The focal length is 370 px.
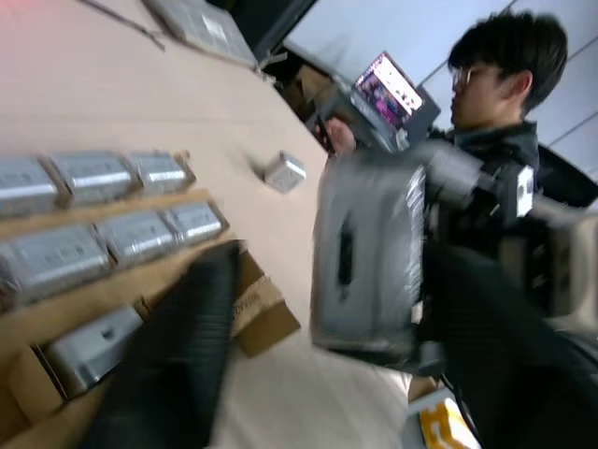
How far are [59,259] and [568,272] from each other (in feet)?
0.672

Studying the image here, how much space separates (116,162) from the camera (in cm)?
22.2

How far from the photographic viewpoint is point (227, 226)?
0.266 metres

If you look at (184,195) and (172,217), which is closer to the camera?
(172,217)

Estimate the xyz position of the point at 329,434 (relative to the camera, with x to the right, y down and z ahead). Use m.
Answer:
(0.023, 0.156, 0.277)

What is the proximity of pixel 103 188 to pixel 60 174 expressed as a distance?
2.3 centimetres

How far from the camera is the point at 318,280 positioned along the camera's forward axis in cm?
9.1

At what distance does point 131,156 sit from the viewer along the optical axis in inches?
9.21

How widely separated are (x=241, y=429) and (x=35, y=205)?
0.173m

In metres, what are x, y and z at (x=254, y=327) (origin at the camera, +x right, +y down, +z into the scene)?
(-0.031, 0.071, 0.261)

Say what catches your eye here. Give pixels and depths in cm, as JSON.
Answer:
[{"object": "person", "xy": [495, 84], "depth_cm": 88.8}]

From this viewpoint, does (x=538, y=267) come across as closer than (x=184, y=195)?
Yes

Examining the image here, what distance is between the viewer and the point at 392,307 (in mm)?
86

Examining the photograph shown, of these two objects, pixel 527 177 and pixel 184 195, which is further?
pixel 184 195

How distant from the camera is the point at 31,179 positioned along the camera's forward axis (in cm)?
17.9

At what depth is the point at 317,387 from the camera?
298mm

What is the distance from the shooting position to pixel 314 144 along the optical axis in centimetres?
70.5

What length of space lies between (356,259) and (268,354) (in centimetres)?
21.7
